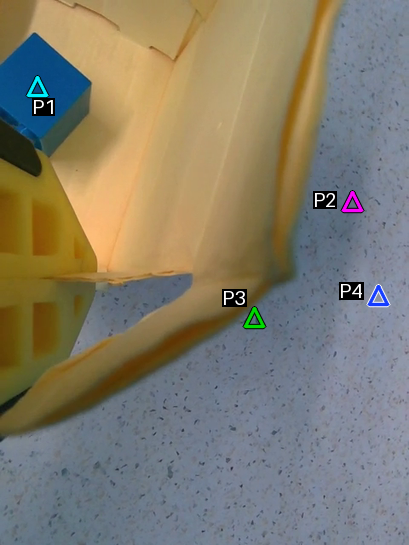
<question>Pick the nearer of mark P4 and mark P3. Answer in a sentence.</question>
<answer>That's mark P3.</answer>
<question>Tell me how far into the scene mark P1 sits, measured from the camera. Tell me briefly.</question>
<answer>About 5.9 inches.</answer>
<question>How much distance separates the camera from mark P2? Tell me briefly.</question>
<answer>Somewhere near 10.0 inches.</answer>
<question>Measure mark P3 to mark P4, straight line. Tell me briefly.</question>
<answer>Close to 4.4 inches.</answer>
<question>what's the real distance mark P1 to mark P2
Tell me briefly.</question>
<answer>approx 8.6 inches</answer>
